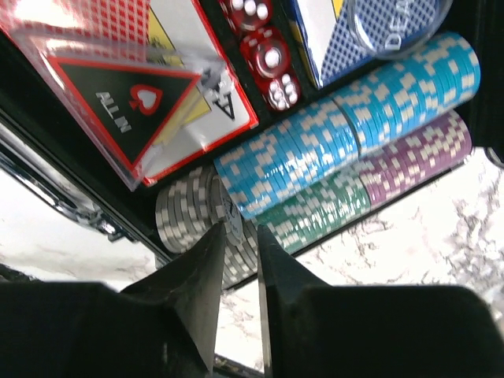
Euclidean distance to the red card box at 87,20 from fingertips:
10.4cm
